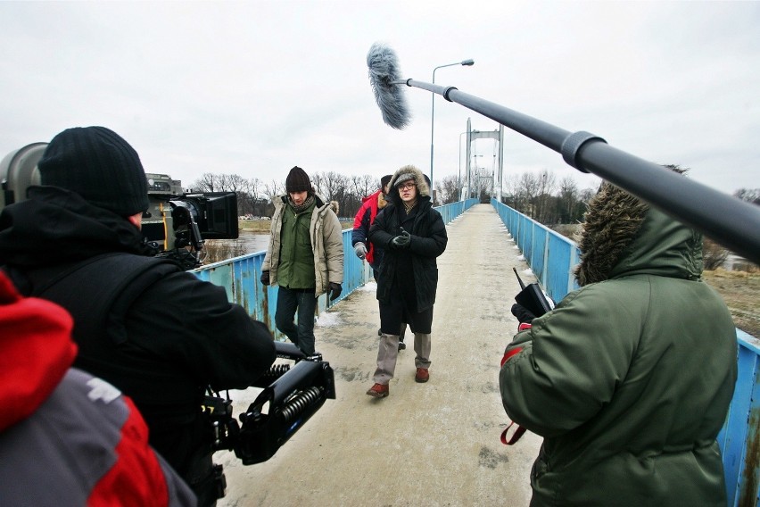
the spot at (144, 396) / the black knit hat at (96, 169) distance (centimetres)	47.6
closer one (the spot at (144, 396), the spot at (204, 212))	spot at (144, 396)
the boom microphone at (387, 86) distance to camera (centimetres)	227.7
